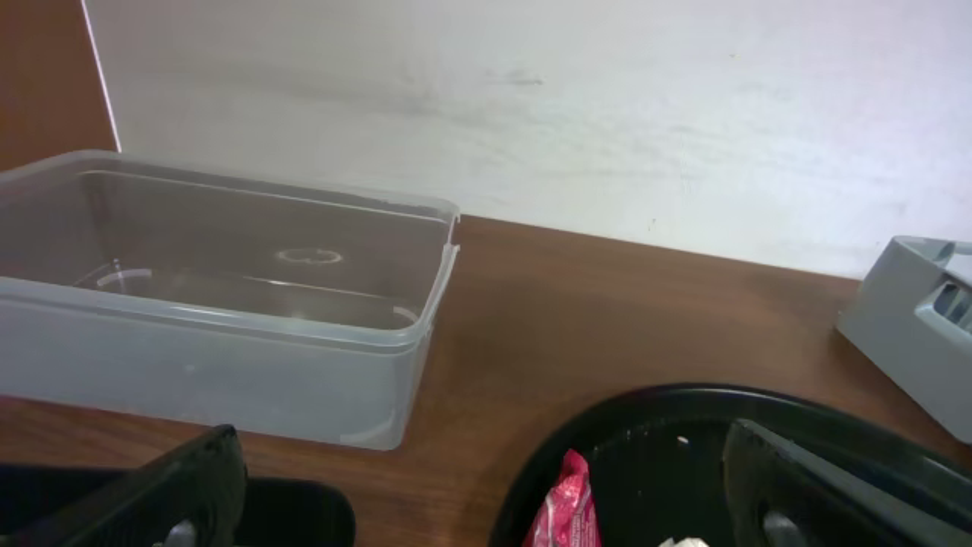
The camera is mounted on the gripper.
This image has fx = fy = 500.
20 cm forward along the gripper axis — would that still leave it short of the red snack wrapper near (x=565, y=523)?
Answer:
Nope.
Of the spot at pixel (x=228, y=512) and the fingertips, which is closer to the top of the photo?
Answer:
The fingertips are closer to the top edge than the spot at pixel (x=228, y=512).
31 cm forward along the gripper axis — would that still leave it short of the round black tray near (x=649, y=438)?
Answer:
Nope.
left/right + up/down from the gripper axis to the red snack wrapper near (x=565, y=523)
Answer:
Move the gripper 3.7 cm to the right and 13.5 cm down.
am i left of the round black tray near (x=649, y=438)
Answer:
Yep.
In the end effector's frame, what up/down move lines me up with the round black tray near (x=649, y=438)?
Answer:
In the gripper's own frame, the vertical correction needed to align with the round black tray near (x=649, y=438) is 17.2 cm down.
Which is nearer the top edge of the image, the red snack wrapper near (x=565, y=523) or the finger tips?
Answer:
The finger tips are nearer the top of the image than the red snack wrapper near (x=565, y=523).
